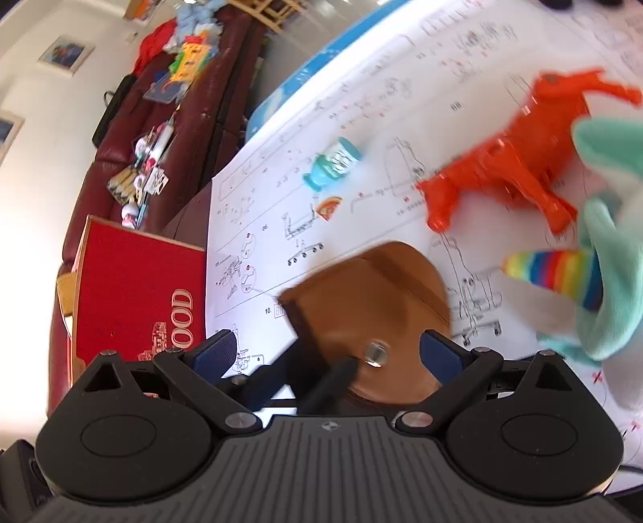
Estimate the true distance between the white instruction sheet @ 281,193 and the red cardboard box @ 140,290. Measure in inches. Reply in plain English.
roughly 9.9 inches
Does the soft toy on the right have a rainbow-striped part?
Yes, it has a rainbow-striped horn-like part.
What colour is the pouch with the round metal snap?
Brown.
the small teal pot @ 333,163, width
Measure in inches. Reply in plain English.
Somewhere near 1.3 inches.
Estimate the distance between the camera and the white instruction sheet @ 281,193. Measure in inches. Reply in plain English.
14.8 inches.
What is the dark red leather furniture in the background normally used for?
It is normally used for sitting on.
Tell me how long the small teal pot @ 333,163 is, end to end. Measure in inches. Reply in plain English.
Approximately 2.5 inches.
